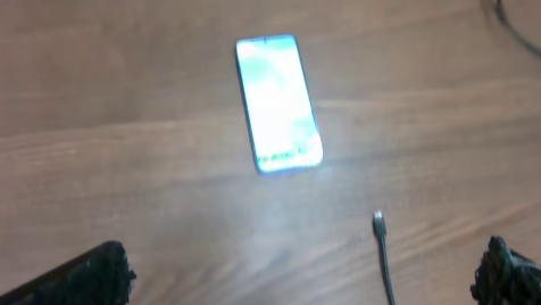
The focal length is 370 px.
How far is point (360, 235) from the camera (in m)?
0.412
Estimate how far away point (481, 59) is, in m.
0.503
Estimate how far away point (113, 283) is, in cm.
8.8
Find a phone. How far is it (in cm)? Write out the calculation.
Position in the image: (282, 124)
Edge pixels: (267, 37), (291, 168)
Apparent size = sqrt((291 - 267)^2 + (168 - 37)^2) = 133 px
Physical size: about 15.9 cm
Depth = focal length * physical size / apparent size = 370 * 15.9 / 133 = 44.2 cm
